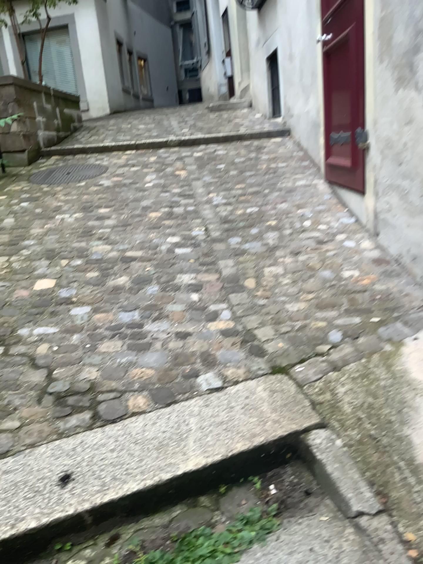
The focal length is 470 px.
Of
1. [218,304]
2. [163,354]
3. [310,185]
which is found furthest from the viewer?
[310,185]

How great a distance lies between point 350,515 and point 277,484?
9.5 inches

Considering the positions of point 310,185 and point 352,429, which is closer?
point 352,429

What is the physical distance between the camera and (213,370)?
70.8 inches

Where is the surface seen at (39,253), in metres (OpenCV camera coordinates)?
(-1.04, -0.14, 2.85)

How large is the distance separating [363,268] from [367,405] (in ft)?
3.09

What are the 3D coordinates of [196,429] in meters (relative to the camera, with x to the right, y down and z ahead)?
(-0.05, 0.49, 1.49)

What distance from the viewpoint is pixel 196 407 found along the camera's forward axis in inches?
62.8

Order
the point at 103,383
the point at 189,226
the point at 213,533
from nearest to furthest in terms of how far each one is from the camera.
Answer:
the point at 213,533 → the point at 103,383 → the point at 189,226

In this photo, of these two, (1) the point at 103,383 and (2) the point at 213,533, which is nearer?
(2) the point at 213,533

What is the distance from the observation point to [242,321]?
6.89 feet

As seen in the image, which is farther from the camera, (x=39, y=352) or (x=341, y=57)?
(x=341, y=57)

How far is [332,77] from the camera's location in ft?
9.57

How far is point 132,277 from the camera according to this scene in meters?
2.52

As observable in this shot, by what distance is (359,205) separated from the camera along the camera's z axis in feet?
8.55

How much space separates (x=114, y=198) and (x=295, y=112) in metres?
1.88

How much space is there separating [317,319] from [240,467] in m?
0.82

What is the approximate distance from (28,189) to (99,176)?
665 mm

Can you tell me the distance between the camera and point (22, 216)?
3.49 metres

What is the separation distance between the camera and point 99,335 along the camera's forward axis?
6.73 ft

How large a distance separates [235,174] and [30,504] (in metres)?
3.44

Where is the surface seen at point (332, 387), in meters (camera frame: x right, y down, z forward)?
(0.43, 0.40, 1.65)

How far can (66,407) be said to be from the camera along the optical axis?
1.61 metres
